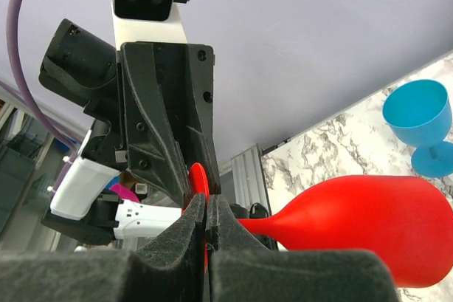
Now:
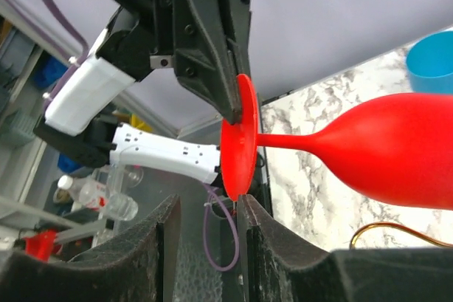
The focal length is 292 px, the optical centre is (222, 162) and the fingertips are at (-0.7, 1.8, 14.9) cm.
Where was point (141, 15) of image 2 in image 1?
[111, 123]
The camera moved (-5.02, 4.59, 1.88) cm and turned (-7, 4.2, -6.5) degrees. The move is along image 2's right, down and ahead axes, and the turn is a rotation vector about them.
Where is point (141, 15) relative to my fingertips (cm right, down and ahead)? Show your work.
Match in image 1: (111, 123)
Lens distortion: small
Without the rotation = (111, 123) rotated by (7, -4.2, 6.5) degrees = (90, 70)
Shift in y = 70 − 15 = 55 px
Pixels from centre = 70 − 162 = -92 px
Depth = (focal length × move down − pixels from centre × move ahead) / shift = (292 × 4.59 − (-92) × 1.88) / 55 = (1340.28 − (-172.96)) / 55 = 1513.24 / 55 = 27.5 cm
Right of the camera ≈ -7.8 cm
Down from the camera ≈ -14.0 cm
From the fingertips = (right, down, depth) − fingertips = (-7.8, -14.0, 27.5) − (-0.7, 1.8, 14.9) = (-7.1, -15.8, 12.6) cm
Would closing now pinch that exact spot? no
